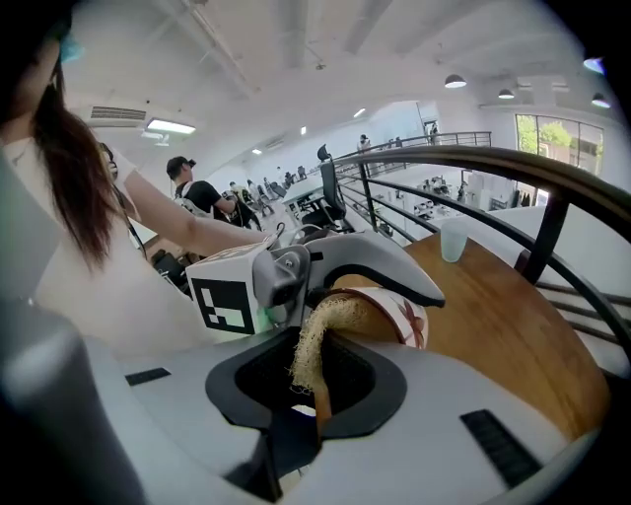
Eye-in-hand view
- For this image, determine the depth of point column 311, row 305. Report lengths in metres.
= 0.122
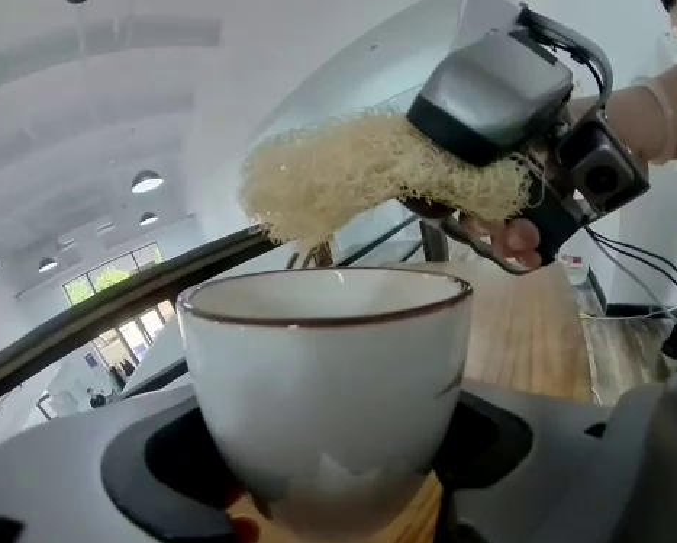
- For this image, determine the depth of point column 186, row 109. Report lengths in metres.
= 2.750
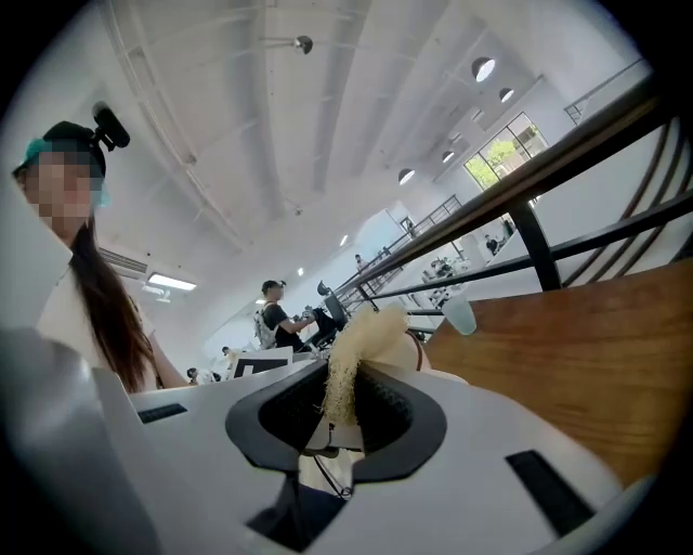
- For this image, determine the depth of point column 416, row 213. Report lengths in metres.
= 4.859
